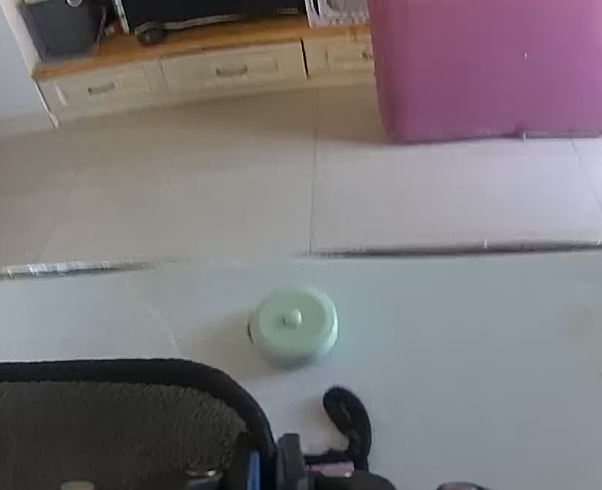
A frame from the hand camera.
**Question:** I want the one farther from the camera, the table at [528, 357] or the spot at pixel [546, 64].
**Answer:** the spot at pixel [546, 64]

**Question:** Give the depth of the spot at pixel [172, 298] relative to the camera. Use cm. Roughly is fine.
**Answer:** 36 centimetres

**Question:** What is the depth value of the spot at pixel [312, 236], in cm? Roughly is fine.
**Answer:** 144 centimetres

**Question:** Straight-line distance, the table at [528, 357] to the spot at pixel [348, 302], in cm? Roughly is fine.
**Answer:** 11 centimetres

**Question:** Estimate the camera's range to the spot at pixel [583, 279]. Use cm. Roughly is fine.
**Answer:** 33 centimetres

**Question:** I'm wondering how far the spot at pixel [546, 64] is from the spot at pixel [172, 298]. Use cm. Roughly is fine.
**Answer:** 145 centimetres

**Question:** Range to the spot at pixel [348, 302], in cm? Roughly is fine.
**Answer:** 34 centimetres

